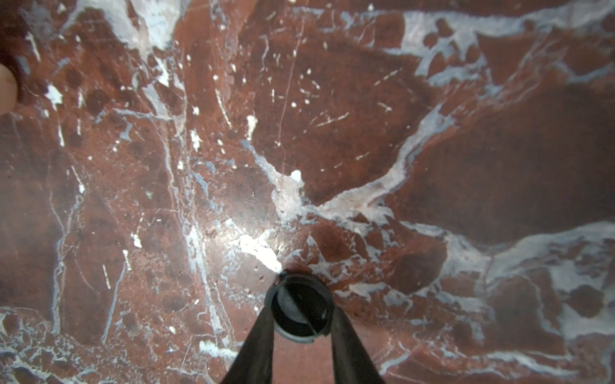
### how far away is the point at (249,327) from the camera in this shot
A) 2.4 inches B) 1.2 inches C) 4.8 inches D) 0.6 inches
C) 4.8 inches

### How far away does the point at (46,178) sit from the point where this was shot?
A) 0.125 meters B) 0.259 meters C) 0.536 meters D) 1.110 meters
A) 0.125 meters

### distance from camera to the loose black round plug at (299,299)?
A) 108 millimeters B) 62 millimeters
A) 108 millimeters

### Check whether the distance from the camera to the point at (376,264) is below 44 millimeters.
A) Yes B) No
B) No

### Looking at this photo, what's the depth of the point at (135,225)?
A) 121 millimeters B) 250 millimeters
A) 121 millimeters

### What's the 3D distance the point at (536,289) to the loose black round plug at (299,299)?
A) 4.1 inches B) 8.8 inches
A) 4.1 inches

